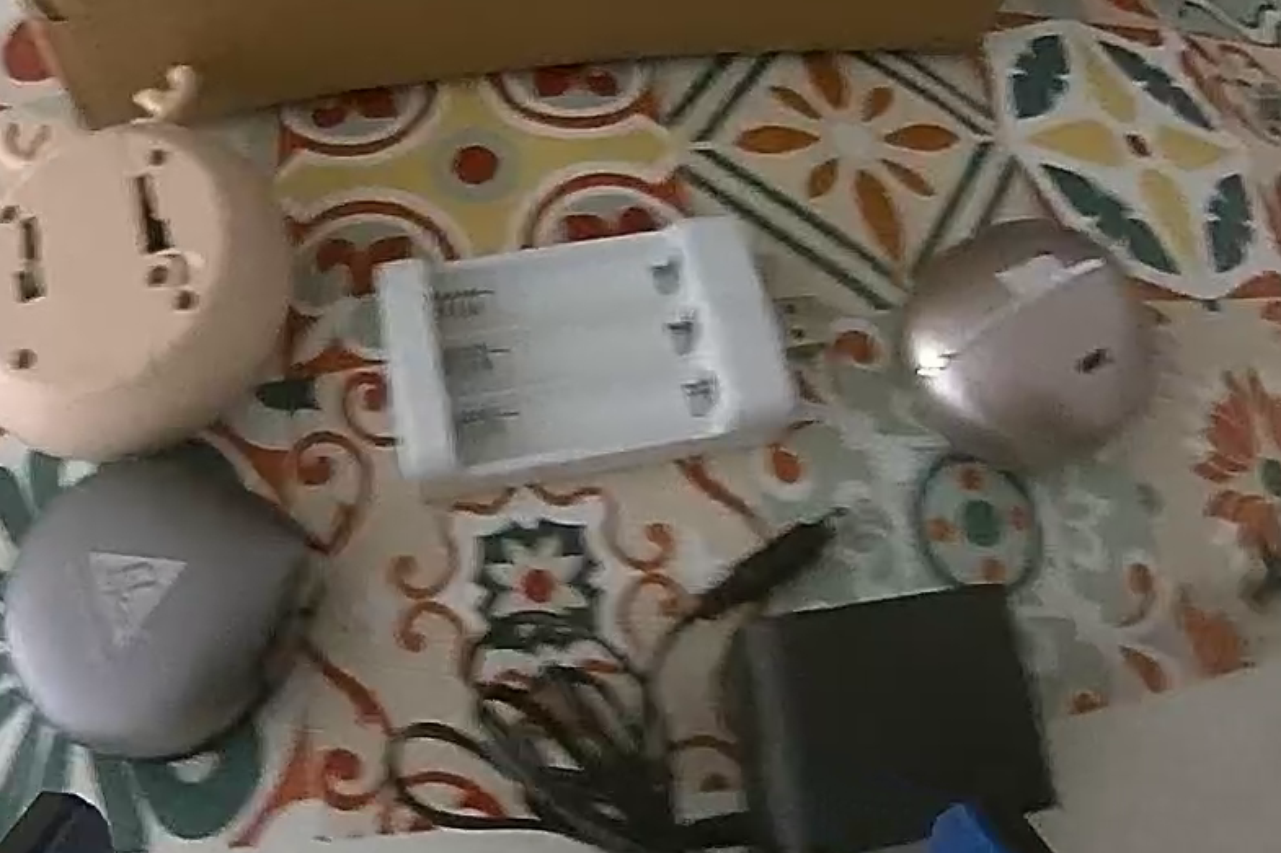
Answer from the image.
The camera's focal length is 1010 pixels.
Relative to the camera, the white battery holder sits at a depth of 19.6 cm.
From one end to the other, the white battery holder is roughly 7.5 cm.
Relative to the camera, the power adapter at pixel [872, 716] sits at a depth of 15.4 cm.
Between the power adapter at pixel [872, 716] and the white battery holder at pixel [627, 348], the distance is 8.6 cm.
